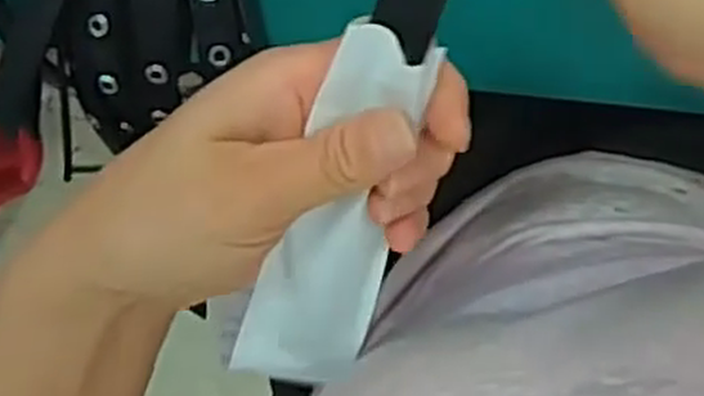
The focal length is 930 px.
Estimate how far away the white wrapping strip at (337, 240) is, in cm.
30.6
